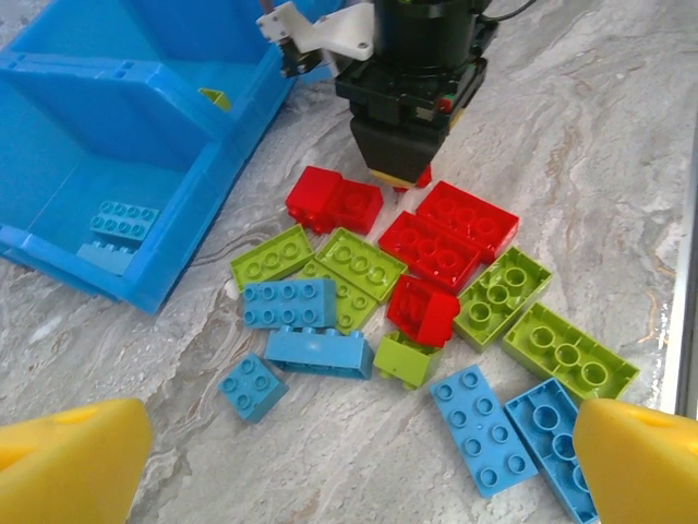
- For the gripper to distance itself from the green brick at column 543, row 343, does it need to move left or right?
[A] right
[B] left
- [B]
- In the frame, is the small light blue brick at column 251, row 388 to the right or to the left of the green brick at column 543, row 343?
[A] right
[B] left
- [B]
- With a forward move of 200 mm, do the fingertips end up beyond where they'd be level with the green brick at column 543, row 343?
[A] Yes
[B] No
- [A]
